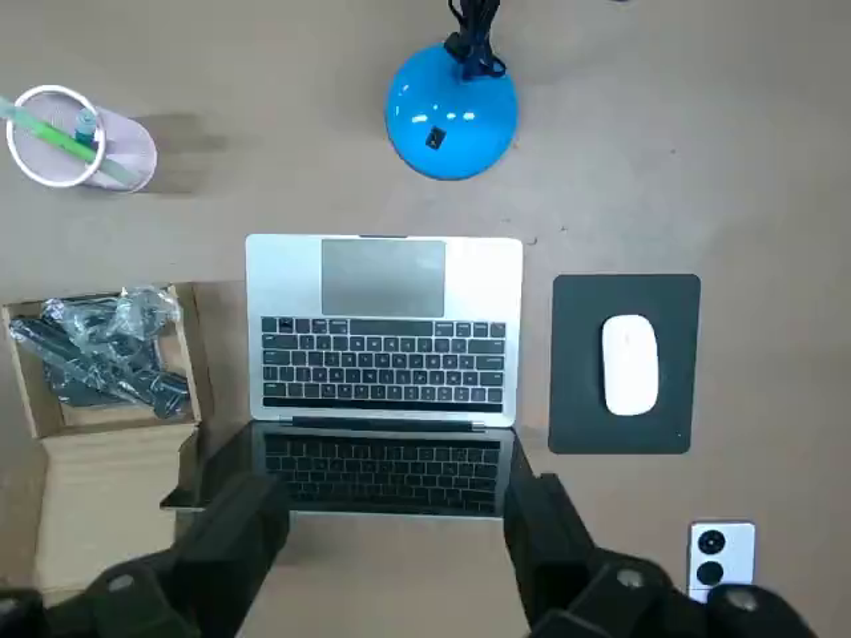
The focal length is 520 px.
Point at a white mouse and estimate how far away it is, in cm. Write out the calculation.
Position in the image: (629, 366)
Edge pixels: (628, 315), (633, 416)
Size in the image = √((633 − 628)² + (416 − 315)²) = 101 px
Actual size ≈ 11.3 cm
Depth = focal length × actual size / size in the image = 520 × 11.3 / 101 = 58.2 cm
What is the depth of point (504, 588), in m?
0.620
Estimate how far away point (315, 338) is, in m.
0.579
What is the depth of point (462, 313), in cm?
57.2
